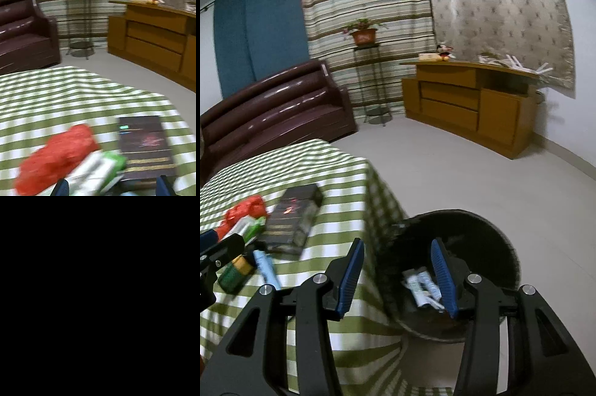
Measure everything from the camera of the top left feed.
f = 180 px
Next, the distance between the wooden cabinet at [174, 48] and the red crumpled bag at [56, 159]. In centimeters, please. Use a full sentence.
The vector from the wooden cabinet at [174, 48] to the red crumpled bag at [56, 159] has a length of 152.0 centimeters.
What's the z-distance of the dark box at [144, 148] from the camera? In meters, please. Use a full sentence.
Measured from the camera, the dark box at [144, 148] is 0.173 meters away.
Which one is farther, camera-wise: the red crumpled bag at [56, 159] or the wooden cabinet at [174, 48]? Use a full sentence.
When the red crumpled bag at [56, 159] and the wooden cabinet at [174, 48] are compared by camera distance, the farther is the wooden cabinet.
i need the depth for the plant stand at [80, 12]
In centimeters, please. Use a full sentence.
Along the camera's viewing axis, the plant stand at [80, 12] is 197.2 centimeters out.
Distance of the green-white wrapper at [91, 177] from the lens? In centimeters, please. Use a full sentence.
In camera coordinates, the green-white wrapper at [91, 177] has a depth of 13.6 centimeters.
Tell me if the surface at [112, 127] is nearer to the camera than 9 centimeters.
No
